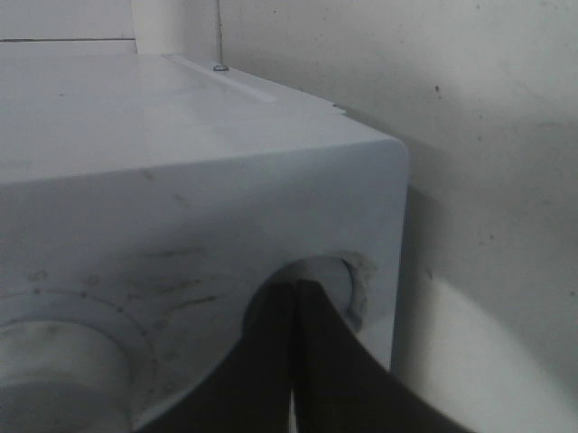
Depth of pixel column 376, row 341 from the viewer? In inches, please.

5.2

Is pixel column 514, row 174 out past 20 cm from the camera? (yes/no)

no

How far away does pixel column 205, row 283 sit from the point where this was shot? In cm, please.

10.2

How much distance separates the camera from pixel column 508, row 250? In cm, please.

11.1

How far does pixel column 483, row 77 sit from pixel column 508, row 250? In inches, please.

1.7

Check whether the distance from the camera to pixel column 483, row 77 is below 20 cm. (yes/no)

yes

